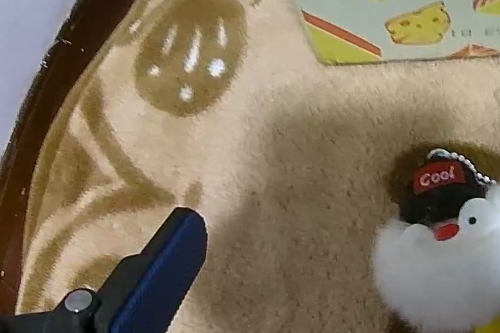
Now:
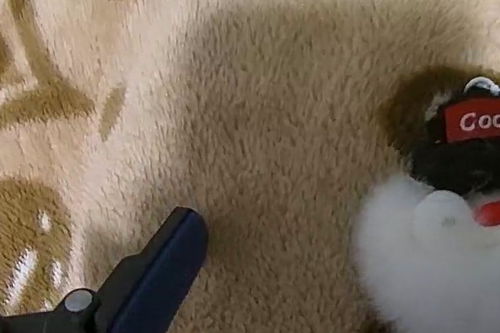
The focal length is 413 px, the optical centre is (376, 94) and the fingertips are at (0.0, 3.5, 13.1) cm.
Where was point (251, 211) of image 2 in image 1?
[304, 256]
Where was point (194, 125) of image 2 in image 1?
[259, 204]
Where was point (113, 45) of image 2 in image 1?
[185, 152]
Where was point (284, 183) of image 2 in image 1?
[325, 235]
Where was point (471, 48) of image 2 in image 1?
[442, 128]
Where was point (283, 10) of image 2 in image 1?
[311, 119]
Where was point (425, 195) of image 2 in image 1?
[405, 228]
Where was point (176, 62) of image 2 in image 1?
[240, 162]
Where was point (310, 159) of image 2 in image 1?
[341, 217]
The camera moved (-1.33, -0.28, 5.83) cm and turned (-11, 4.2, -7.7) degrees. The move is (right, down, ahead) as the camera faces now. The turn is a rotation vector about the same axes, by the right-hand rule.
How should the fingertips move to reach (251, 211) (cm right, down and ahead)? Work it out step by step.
Match in image 1: (304, 256)
Lens distortion: too large to triangulate
Estimated depth ≈ 11.3 cm
Right of the camera ≈ -3.7 cm
Down from the camera ≈ 3.4 cm
From the fingertips = (right, down, depth) - fingertips = (-3.7, 3.4, 11.3) - (0.0, 3.5, 13.1) = (-3.7, -0.1, -1.8) cm
Between the fingers? maybe
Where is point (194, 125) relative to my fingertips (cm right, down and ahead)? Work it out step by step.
Match in image 1: (259, 204)
Lens distortion: too large to triangulate
Estimated depth ≈ 12.1 cm
Right of the camera ≈ -5.7 cm
Down from the camera ≈ 1.0 cm
From the fingertips = (right, down, depth) - fingertips = (-5.7, 1.0, 12.1) - (0.0, 3.5, 13.1) = (-5.7, -2.5, -1.0) cm
Between the fingers? no
